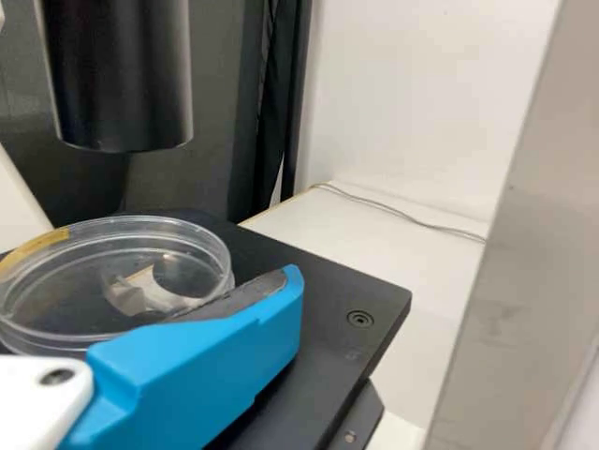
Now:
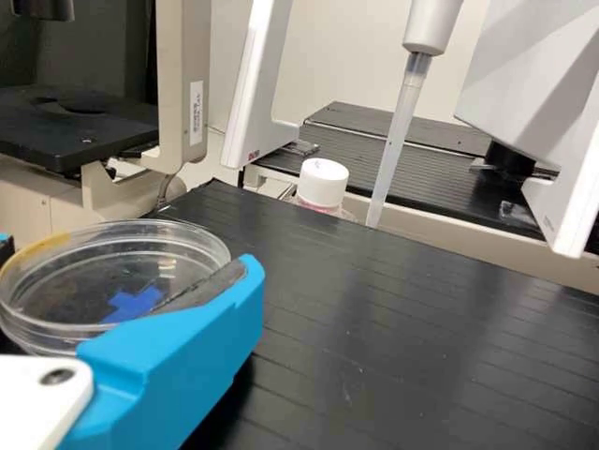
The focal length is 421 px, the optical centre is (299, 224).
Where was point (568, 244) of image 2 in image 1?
out of view
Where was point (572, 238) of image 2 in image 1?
out of view
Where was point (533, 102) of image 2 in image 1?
out of view
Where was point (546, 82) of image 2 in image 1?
out of view
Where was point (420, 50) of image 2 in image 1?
out of view
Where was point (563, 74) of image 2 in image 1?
out of view
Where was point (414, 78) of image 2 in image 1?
out of view
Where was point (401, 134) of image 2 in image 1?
out of view
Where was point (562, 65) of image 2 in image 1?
out of view
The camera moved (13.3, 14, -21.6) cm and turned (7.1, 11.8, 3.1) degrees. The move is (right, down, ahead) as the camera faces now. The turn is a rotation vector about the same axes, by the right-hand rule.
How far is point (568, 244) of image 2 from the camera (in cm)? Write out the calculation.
Match in image 1: out of view, so can't triangulate
Depth: about 31.3 cm
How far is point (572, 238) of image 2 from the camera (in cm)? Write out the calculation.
Match in image 1: out of view, so can't triangulate
Depth: about 31.1 cm
